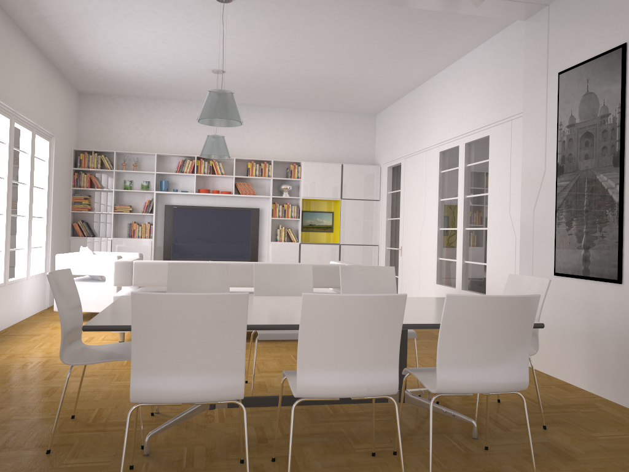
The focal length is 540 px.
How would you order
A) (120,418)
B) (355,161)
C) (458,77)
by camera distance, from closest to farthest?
(120,418) < (458,77) < (355,161)

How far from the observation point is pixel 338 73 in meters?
7.84

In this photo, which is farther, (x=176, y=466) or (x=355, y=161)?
(x=355, y=161)

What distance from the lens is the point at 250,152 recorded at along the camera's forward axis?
1001cm

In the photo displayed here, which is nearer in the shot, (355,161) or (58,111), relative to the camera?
(58,111)

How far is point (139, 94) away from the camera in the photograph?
9443 millimetres

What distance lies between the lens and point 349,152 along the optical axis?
34.1ft

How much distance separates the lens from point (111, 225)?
9428mm

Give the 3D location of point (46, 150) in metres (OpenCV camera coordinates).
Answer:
(-3.79, -1.05, 7.71)

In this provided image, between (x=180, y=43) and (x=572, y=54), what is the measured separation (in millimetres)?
4482

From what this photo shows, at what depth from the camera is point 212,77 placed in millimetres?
8221

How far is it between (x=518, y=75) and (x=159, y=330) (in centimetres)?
487

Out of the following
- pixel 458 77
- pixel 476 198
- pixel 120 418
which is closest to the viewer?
pixel 120 418

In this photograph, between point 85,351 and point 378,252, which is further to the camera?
point 378,252

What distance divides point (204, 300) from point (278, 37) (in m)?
4.96

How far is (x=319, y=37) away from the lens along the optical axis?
6444mm

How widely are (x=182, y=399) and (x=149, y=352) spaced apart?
24cm

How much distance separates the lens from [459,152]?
6.98m

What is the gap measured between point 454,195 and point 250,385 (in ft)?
13.6

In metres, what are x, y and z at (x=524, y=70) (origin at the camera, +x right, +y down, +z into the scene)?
(2.05, -1.50, 5.31)

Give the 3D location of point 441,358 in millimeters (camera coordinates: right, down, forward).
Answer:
(589, 622, 2531)

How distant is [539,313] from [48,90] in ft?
23.1

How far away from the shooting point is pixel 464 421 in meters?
3.51
